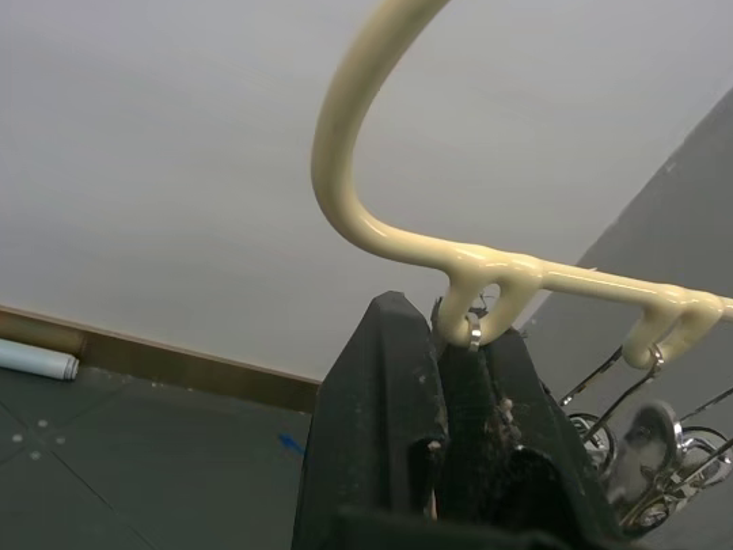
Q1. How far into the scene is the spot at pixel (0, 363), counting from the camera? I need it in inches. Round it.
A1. about 36in

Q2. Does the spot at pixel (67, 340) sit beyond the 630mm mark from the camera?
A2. yes

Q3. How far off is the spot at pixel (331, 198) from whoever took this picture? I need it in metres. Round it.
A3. about 0.07m

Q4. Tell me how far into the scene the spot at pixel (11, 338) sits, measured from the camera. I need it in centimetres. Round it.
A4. about 90cm

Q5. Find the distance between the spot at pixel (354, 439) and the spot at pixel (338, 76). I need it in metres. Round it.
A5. about 0.04m

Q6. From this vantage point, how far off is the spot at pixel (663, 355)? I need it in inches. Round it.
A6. about 4in

